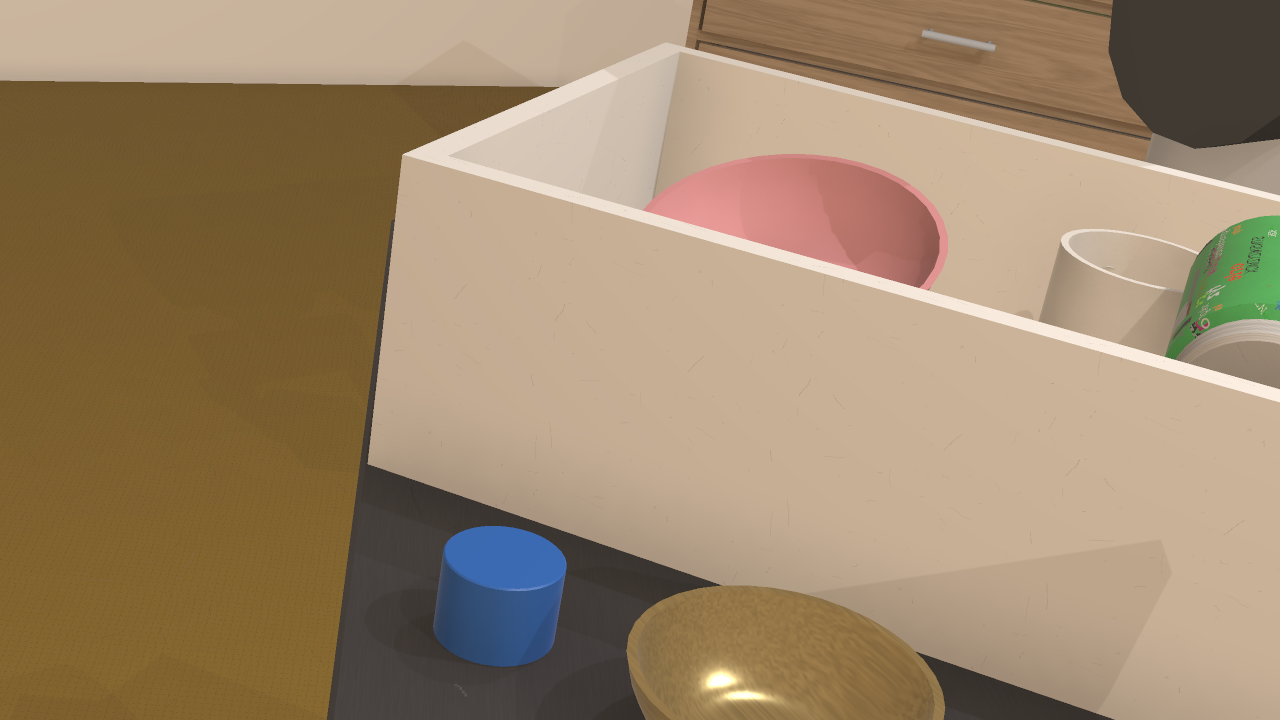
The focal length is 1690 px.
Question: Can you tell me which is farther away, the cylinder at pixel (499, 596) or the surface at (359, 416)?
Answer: My answer is the surface at (359, 416).

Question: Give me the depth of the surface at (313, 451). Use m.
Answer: About 2.18 m.

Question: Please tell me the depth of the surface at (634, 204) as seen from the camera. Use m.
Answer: About 0.80 m from the camera.

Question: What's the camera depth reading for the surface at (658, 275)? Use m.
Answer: About 0.56 m from the camera.

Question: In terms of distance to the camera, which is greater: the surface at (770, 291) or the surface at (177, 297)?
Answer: The surface at (177, 297) is farther.

